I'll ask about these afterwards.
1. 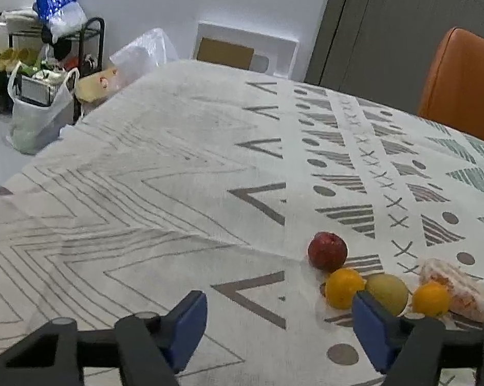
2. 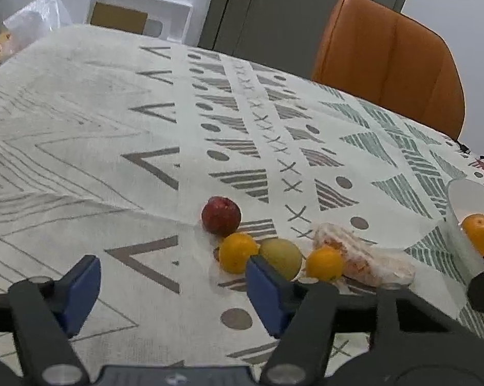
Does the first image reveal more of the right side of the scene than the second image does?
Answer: No
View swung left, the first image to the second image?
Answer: No
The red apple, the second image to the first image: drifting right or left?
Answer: Right
